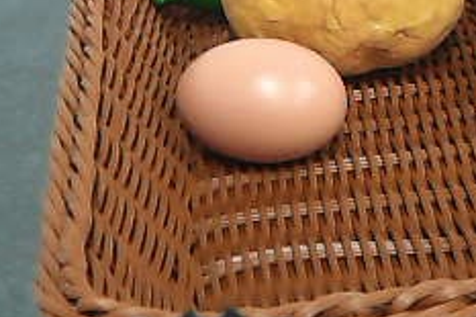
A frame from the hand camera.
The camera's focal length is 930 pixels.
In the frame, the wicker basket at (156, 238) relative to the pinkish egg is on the left.
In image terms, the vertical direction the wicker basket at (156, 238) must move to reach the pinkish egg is up.
